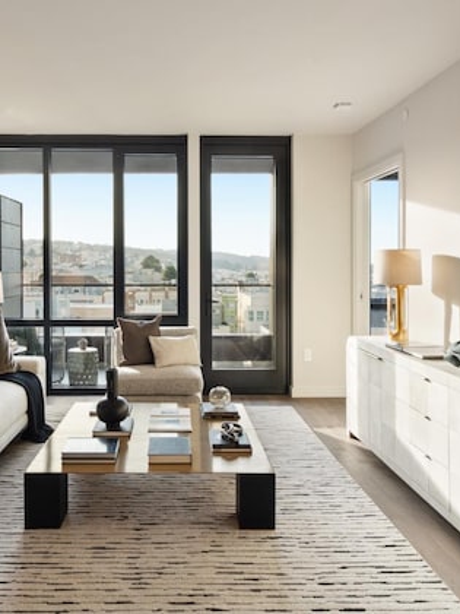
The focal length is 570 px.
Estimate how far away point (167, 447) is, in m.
2.926
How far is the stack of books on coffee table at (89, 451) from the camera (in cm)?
295.7
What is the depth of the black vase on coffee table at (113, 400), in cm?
334.6
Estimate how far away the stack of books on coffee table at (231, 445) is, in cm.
306.4
